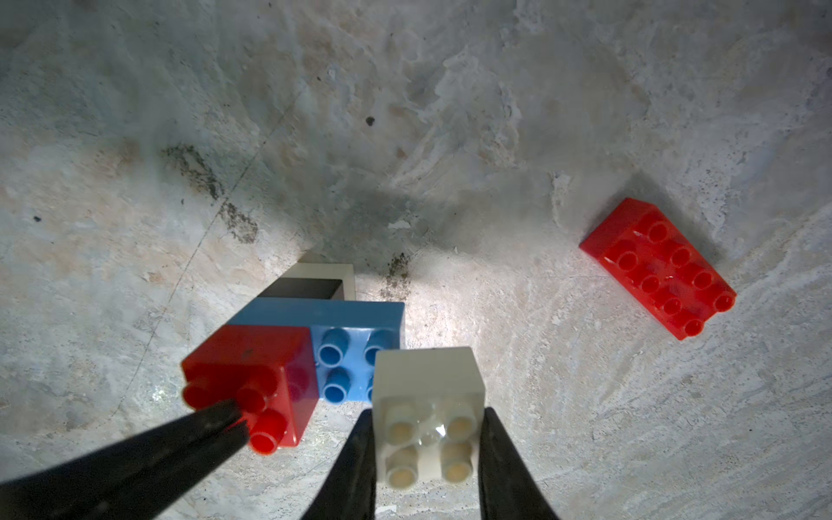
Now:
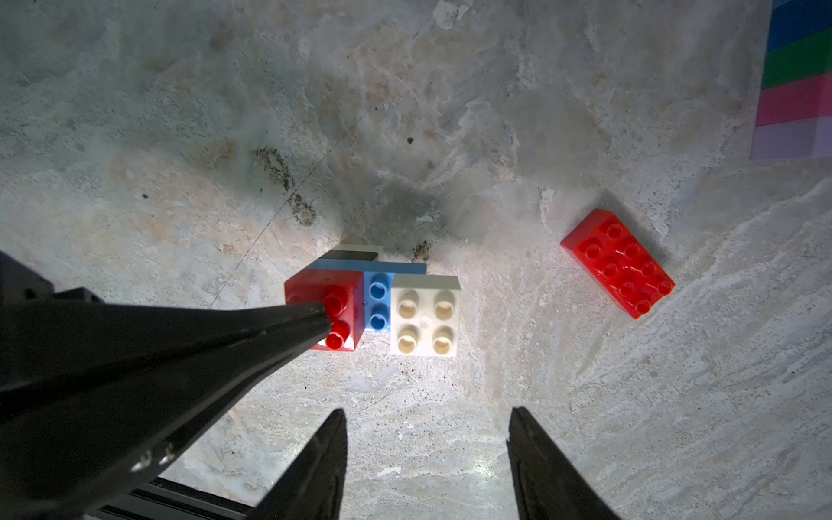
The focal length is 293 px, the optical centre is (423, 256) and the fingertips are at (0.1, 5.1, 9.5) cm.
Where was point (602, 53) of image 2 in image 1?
out of view
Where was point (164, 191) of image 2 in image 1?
[60, 211]
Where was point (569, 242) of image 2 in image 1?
[591, 244]
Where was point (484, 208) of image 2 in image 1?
[477, 206]
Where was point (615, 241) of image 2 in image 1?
[657, 244]
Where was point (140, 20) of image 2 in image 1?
out of view
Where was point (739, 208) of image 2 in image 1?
[825, 184]
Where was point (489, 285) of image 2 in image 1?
[487, 303]
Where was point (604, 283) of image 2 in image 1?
[640, 299]
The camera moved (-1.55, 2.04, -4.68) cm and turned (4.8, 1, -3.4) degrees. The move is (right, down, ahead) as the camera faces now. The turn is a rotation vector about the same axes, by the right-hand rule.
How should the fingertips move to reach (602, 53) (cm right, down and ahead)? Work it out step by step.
Same point in image 1: out of view, so can't triangulate
Depth ≈ 17.6 cm
Right of the camera ≈ 10.8 cm
Down from the camera ≈ -11.4 cm
From the fingertips = (right, down, depth) - fingertips = (10.8, -11.4, 17.6) - (0.1, 5.1, 9.5) = (10.7, -16.5, 8.1) cm
Would the fingertips close on that exact spot? no
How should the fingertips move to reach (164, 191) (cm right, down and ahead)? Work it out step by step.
Same point in image 1: (60, 211)
Lens distortion: small
Without the rotation = (60, 211) rotated by (-4.8, -1, 3.4) degrees = (54, 213)
Disparity in x = 54 - 164 = -110 px
Pixels from centre = 54 - 423 = -369 px
Depth = (focal length × move right - pixels from centre × move ahead) / disparity = (293 × (-1.55) - (-369) × (-4.68)) / (-110) = (-454.15 - 1726.92) / (-110) = -2181.07 / (-110) = 19.8 cm
Right of the camera ≈ -17.7 cm
Down from the camera ≈ -4.1 cm
From the fingertips = (right, down, depth) - fingertips = (-17.7, -4.1, 19.8) - (0.1, 5.1, 9.5) = (-17.8, -9.2, 10.3) cm
Would the fingertips close on that exact spot? no
